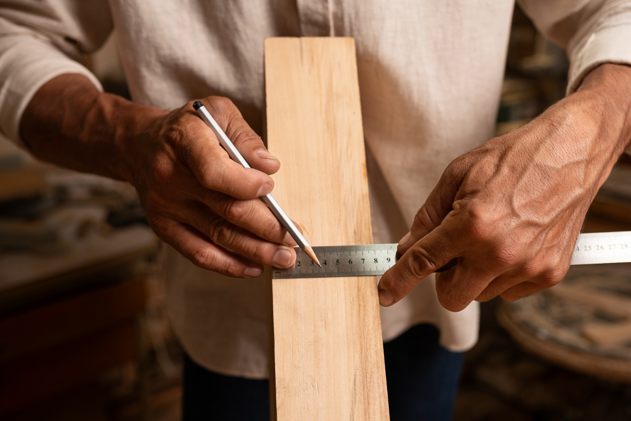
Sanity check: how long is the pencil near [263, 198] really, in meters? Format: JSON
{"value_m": 0.156}
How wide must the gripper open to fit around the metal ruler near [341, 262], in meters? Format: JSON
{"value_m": 0.024}
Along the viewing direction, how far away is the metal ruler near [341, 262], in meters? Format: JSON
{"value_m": 0.480}
